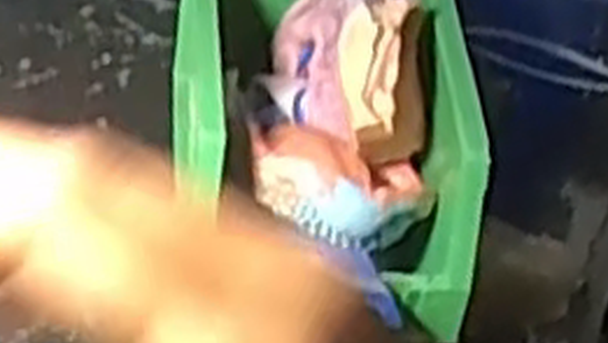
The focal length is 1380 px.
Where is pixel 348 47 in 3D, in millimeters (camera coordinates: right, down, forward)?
(15, -42, 479)

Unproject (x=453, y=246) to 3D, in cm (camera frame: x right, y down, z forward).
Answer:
(5.1, 2.6, 47.4)

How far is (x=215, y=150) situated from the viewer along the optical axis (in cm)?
45.3

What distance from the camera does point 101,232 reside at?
8.96 inches

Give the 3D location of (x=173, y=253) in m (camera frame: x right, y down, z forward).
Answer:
(-0.022, 0.014, 0.228)

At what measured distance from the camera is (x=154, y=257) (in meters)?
0.228

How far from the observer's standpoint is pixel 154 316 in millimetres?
227

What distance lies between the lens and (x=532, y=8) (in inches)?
24.94

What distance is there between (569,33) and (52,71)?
232 millimetres

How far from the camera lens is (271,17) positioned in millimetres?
581

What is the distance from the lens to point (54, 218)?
0.745 ft

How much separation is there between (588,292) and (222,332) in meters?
0.521

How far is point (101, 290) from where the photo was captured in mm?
226

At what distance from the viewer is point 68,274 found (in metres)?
0.226

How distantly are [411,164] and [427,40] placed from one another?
0.153 feet
